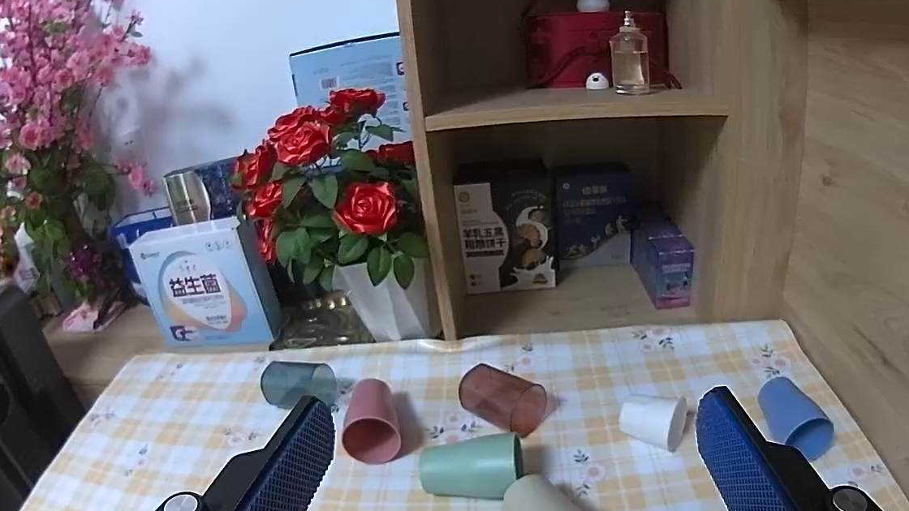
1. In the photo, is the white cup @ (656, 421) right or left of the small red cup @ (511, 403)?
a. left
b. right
b
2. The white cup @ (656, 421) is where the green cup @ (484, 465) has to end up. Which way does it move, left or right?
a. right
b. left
a
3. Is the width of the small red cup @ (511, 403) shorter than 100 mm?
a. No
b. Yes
b
